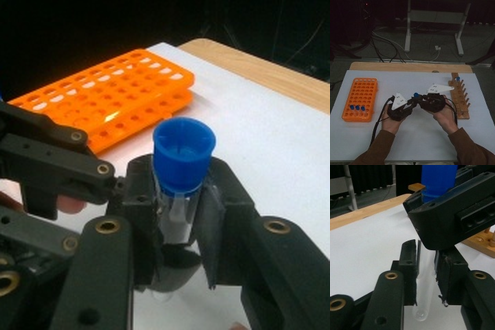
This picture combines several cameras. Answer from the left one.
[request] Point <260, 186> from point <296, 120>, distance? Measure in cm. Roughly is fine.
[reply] Around 12 cm
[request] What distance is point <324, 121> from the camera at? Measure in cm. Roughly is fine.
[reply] Around 36 cm
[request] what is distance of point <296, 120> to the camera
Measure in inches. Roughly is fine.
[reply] Around 15 in
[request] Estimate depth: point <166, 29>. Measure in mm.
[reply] Around 1362 mm
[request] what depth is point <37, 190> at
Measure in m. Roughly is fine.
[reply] Around 0.13 m
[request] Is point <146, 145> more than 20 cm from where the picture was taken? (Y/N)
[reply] Y
